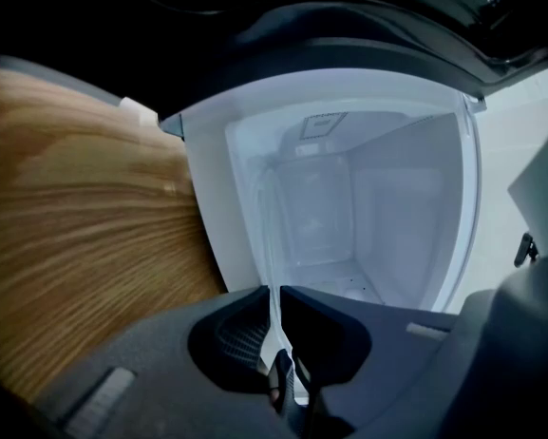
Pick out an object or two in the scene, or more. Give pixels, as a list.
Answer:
- clear glass turntable plate [272,251]

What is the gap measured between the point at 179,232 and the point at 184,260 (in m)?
0.019

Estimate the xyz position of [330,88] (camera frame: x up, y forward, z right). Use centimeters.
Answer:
(7.5, 6.1, 3.2)

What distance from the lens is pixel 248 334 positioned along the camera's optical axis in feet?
0.242

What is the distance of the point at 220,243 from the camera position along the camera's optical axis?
0.088 meters

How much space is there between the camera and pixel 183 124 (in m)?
0.071

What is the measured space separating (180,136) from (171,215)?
5.1 cm

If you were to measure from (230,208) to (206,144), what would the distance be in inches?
1.63

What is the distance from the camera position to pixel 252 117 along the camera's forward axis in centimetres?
7.3

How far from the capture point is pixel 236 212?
0.083 m

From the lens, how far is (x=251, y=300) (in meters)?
0.081

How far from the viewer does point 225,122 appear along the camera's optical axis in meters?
0.071

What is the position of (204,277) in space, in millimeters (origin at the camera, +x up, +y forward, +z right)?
(-46, 101, -54)

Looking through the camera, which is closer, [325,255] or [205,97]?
[205,97]

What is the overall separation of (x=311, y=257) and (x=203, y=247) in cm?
30.7

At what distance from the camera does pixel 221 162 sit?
0.251ft

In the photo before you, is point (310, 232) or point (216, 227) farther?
point (310, 232)

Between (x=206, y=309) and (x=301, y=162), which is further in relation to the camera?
(x=301, y=162)
